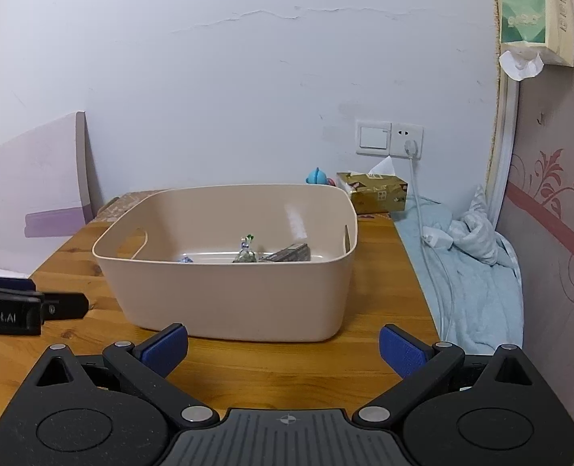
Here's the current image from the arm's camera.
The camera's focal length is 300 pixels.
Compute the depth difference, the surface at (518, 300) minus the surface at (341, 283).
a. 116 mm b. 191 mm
b
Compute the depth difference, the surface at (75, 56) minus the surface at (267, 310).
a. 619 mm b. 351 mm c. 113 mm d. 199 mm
b
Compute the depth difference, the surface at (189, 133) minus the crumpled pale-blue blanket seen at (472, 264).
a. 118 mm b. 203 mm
b
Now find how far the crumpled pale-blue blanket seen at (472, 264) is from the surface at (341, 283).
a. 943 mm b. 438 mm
b
